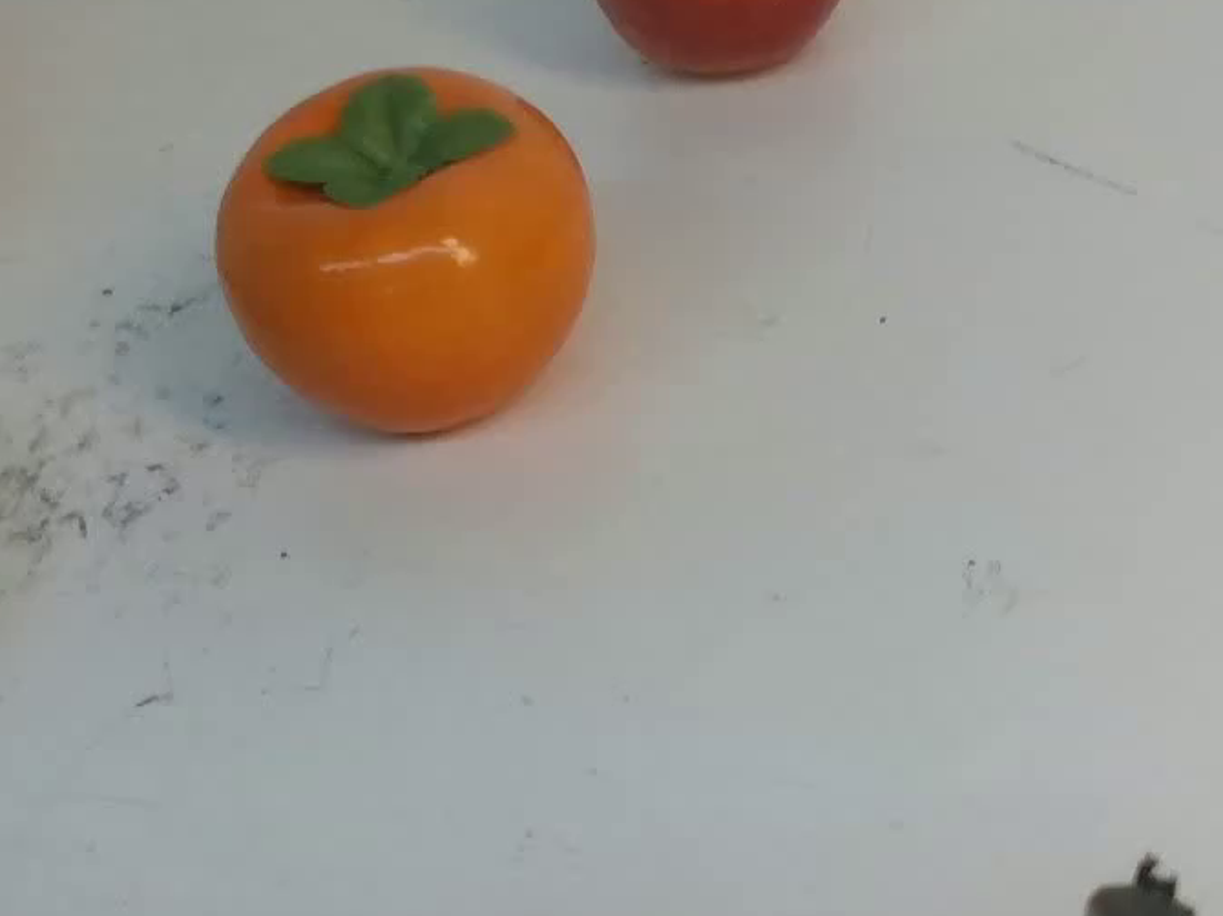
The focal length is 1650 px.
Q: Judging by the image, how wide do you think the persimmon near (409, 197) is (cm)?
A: 8.3cm
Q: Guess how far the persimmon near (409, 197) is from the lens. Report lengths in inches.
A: 13.8in
